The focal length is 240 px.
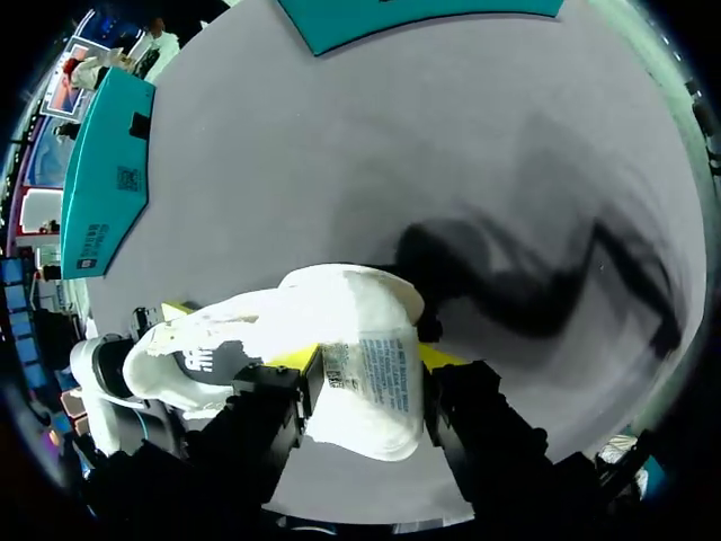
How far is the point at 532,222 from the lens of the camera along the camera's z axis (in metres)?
0.15

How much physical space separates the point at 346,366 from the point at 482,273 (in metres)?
0.12

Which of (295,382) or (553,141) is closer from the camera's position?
(295,382)

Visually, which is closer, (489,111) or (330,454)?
(489,111)

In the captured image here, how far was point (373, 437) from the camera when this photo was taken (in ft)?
0.32

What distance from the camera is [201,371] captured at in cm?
18.3

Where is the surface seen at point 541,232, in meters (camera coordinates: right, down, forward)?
(0.141, -0.021, 0.154)

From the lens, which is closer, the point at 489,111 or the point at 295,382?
the point at 295,382

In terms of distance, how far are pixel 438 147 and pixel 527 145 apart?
81 millimetres

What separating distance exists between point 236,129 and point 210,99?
0.10 m

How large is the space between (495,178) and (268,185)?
0.19m

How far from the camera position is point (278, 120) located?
0.19 m

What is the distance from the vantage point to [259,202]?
0.658ft

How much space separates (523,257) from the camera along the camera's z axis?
6.24 inches

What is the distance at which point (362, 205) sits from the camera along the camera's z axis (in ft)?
0.60

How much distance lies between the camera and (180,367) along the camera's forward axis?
0.614 ft

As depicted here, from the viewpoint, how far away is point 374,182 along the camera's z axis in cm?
17.9

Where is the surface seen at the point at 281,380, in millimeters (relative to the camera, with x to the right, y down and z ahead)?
(-32, 45, 78)

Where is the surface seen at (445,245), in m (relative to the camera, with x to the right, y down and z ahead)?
(0.059, -0.011, 0.171)

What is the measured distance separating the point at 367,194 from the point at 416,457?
0.26m

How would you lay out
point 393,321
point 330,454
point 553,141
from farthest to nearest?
point 330,454 → point 553,141 → point 393,321

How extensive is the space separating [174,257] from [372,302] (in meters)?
0.28

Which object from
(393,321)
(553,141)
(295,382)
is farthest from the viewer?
(553,141)
